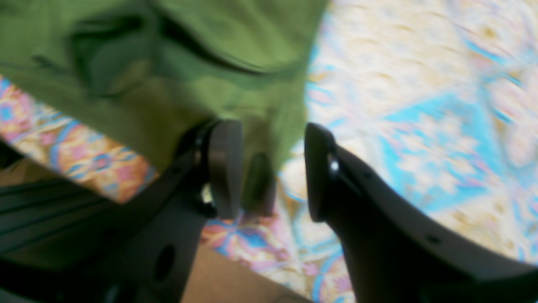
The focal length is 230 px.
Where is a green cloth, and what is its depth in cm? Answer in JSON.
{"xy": [148, 66], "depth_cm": 16.6}
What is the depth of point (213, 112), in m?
0.17
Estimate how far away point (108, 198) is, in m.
0.20
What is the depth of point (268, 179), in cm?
18.7
